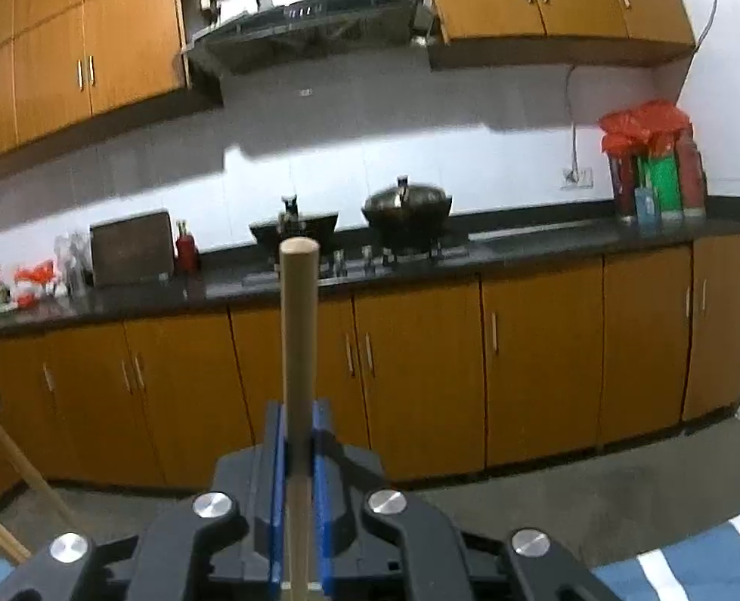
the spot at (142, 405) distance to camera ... 145 cm
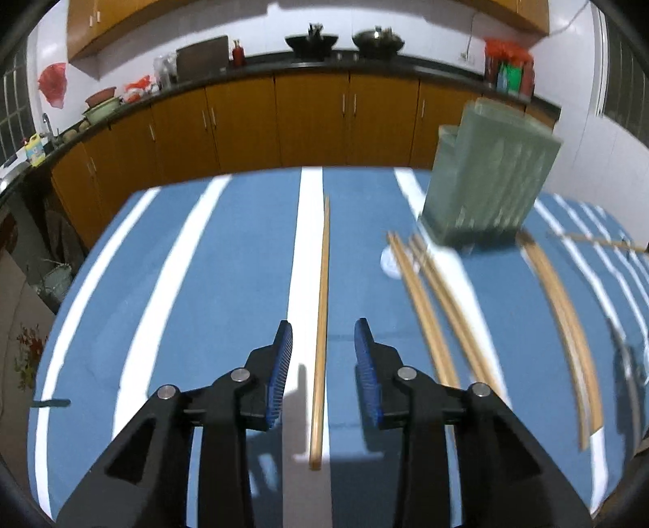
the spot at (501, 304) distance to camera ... 19 cm
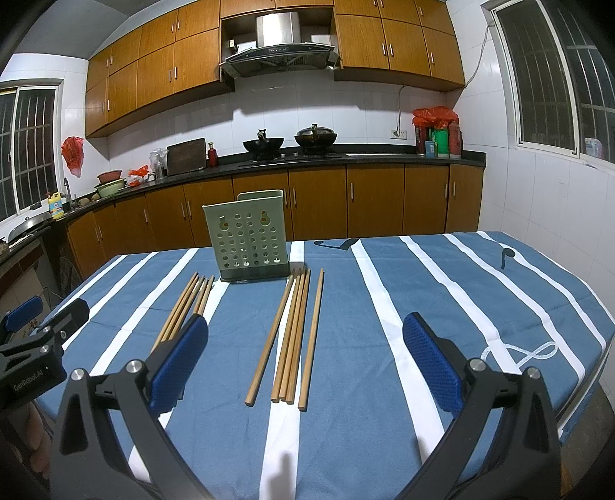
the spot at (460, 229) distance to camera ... 166 cm
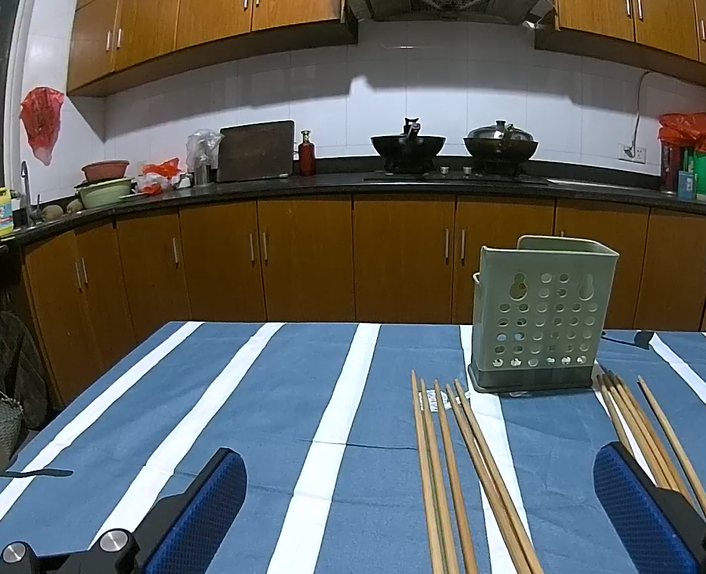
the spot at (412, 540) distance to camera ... 23 cm
